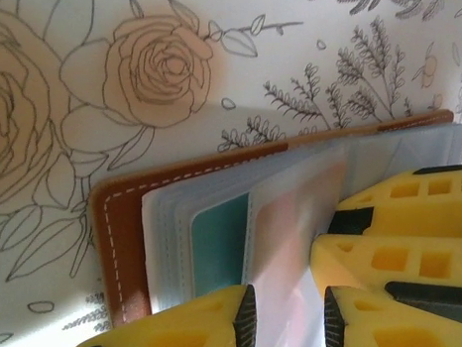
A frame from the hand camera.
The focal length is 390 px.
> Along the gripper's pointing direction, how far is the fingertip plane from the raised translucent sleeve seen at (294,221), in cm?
In the pointing direction, the distance still to close between the jaws and the raised translucent sleeve seen at (294,221) is 3.0 cm.
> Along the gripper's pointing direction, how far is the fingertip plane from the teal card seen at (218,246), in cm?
In the pointing direction, the distance still to close between the jaws and the teal card seen at (218,246) is 1.3 cm.
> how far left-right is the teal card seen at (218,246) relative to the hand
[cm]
The left/right displacement of the teal card seen at (218,246) relative to the tool tip is 1.9 cm left.
